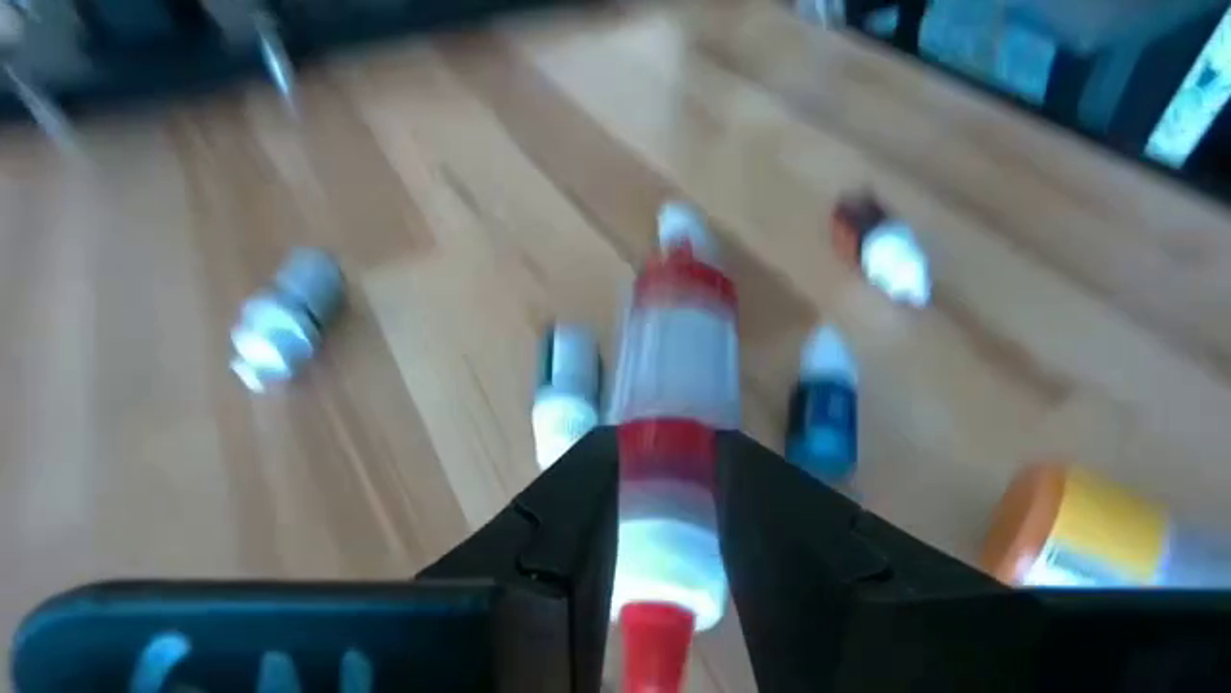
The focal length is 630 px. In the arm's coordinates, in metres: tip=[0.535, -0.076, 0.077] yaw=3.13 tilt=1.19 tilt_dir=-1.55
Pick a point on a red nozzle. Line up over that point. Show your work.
Red nozzle: at (656, 624)
Spot straight below the gripper: (677, 460)
Error right in the picture: about -0.005 m
Error up in the picture: about -0.023 m
Picture right, in the arm's axes = (cos(yaw), sin(yaw)) = (cos(3.13), sin(3.13)) = (-1.000, 0.012)
Picture up, in the arm's axes = (-sin(yaw), cos(yaw)) = (-0.012, -1.000)
Move = error right * picture right + error up * picture up = -0.005 * (-1.000, 0.012) + (-0.023) * (-0.012, -1.000) = (0.005, 0.023) m
New position = tip + move = (0.535, -0.076) + (0.005, 0.023) = (0.540, -0.053) m
Length of the move = sqrt(0.005^2 + 0.023^2) = 0.024 m
Already lined up (within 0.02 m)? 0.024 >= 0.02, so no
